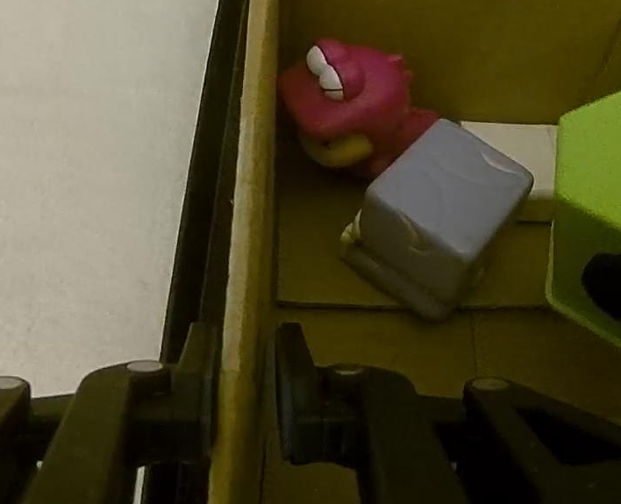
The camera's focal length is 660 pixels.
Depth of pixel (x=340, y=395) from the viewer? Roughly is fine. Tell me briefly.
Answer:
Depth: 4 in.
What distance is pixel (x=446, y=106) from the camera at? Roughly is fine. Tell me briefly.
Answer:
Looks like 10 in.
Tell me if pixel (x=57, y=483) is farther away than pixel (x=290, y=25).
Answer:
nope
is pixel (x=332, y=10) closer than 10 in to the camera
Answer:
yep
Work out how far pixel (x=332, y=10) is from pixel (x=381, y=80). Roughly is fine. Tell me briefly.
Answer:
1 in
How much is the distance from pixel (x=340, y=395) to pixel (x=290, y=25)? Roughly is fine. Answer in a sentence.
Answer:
I'd say 6 in.
